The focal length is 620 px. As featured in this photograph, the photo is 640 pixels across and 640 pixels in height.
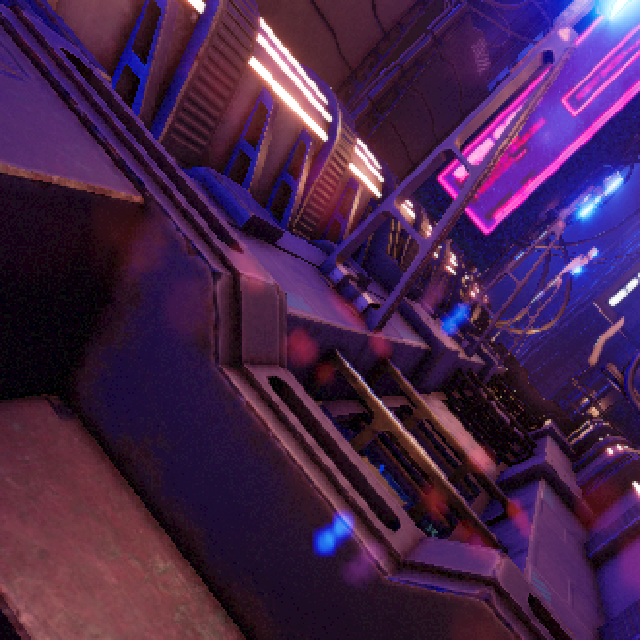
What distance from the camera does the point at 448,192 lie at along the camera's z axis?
22303mm

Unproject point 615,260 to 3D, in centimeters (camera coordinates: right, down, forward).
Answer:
(1995, -388, 4034)

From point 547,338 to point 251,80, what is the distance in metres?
40.4

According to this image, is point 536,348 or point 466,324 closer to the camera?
point 466,324

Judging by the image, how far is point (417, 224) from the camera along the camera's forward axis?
329 inches

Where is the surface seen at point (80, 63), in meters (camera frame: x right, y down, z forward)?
(-0.69, -0.74, 2.10)

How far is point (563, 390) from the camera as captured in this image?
4141cm

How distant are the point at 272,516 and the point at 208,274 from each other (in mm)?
608

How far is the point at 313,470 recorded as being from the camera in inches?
59.2

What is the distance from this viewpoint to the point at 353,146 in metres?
5.77

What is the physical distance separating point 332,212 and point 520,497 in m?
3.20

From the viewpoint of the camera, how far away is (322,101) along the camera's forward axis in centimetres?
540

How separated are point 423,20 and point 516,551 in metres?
87.1

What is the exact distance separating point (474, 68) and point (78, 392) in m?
15.0

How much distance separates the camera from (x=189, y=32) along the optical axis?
3.76m

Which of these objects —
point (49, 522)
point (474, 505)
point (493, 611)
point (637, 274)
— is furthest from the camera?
point (637, 274)

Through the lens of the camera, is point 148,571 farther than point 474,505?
No

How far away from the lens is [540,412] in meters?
15.5

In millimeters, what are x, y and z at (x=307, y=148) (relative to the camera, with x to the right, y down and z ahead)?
(-54, -1273, 5070)

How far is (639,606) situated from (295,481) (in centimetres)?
247

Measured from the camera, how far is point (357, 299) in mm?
4402

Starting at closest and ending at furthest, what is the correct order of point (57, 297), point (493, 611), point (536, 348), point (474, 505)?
point (493, 611), point (57, 297), point (474, 505), point (536, 348)
